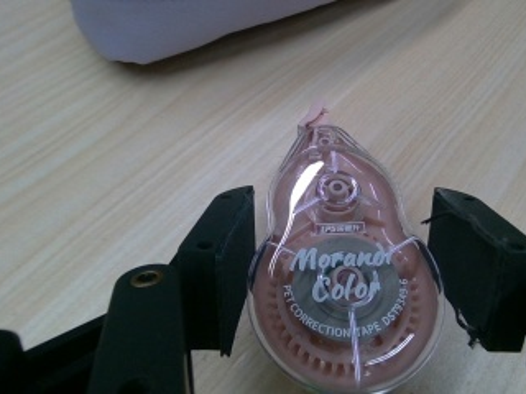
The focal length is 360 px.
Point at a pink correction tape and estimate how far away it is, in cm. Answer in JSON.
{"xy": [346, 304], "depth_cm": 7.3}
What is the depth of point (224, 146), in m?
0.155
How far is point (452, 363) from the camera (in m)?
0.110
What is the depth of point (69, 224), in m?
0.136
